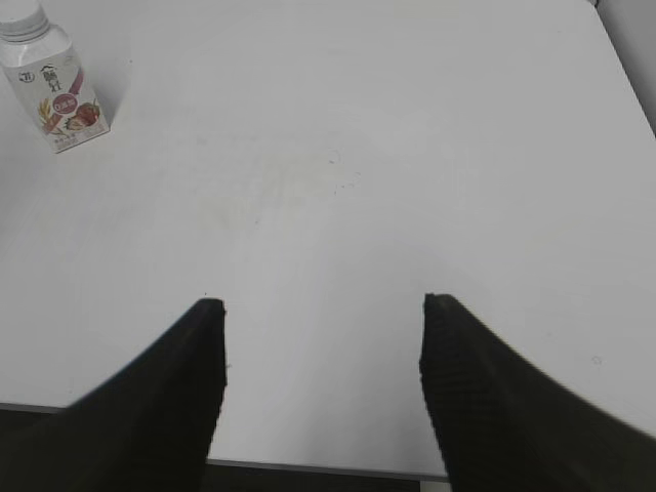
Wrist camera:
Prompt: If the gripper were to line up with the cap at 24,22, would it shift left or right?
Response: Left.

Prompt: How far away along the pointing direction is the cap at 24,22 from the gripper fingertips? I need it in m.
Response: ~0.300 m.

